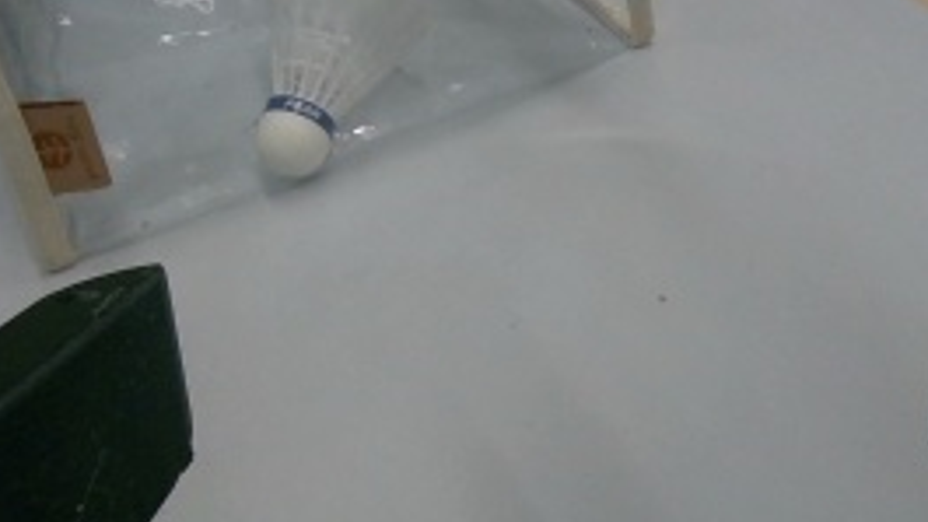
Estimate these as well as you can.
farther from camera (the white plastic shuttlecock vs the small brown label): the white plastic shuttlecock
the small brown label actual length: 2.9 cm
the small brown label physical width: 1.8 cm
